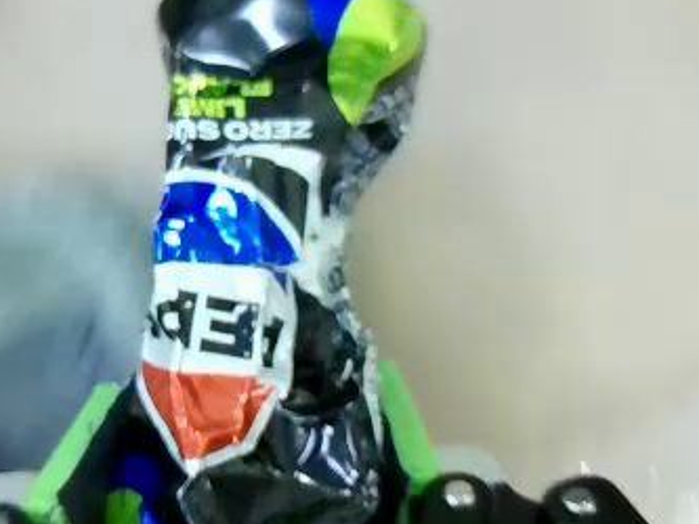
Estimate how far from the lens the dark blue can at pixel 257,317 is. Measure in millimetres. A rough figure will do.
114
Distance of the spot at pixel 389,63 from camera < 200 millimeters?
yes
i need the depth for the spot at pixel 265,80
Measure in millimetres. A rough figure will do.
115
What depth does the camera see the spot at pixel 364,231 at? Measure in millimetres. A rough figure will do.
270
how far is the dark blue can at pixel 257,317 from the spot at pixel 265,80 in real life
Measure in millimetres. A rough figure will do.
36
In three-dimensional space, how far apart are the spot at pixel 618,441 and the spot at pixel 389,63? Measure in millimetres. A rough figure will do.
230
